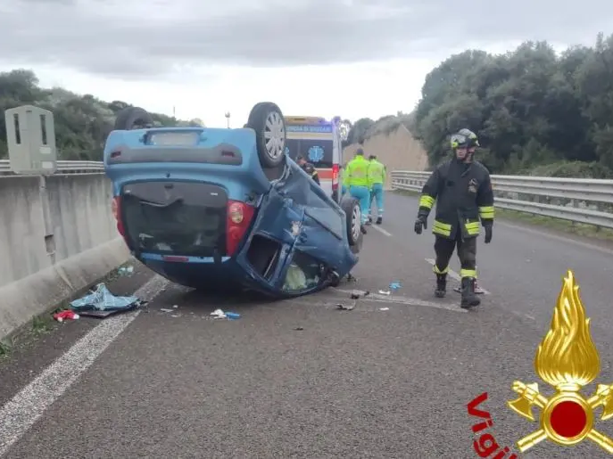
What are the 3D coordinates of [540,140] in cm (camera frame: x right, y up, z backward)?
(1214, 463, -3317)

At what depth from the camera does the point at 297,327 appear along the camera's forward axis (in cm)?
568

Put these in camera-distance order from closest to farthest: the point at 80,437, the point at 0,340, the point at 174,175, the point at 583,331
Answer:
the point at 583,331 → the point at 80,437 → the point at 0,340 → the point at 174,175

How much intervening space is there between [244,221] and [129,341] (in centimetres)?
151

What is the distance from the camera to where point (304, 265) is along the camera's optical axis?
699cm

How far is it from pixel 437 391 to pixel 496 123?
104ft

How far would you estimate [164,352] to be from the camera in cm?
492

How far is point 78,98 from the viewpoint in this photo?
185 feet

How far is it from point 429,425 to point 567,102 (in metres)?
32.9

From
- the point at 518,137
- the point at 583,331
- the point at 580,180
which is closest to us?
the point at 583,331

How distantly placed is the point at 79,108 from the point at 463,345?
2061 inches

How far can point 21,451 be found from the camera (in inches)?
128

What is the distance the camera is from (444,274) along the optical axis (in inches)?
274

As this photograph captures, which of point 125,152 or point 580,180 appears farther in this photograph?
point 580,180

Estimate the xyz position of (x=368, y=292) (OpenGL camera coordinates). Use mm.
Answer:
(690, -710, -7174)

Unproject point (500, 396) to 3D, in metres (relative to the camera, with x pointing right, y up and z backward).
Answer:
(1.21, -1.04, -3.99)

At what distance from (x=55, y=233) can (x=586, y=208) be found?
11.7m

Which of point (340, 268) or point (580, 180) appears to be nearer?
point (340, 268)

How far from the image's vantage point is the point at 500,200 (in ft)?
63.1

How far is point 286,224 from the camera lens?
654 cm

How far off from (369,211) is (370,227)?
92 cm

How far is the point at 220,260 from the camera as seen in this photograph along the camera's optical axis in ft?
19.8

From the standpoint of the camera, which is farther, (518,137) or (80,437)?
(518,137)
